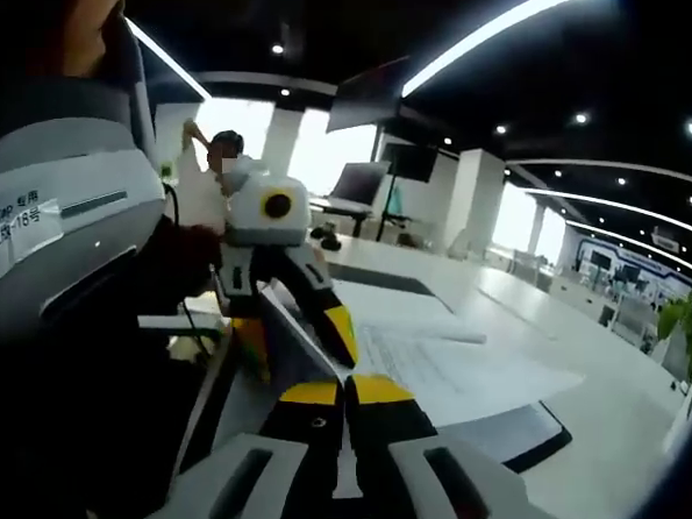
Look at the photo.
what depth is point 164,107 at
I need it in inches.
136.5 inches.
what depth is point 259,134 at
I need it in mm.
4213 millimeters.
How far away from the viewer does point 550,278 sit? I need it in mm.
2258 millimeters.
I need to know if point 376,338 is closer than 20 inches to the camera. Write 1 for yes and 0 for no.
1
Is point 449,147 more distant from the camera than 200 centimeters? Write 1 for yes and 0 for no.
1
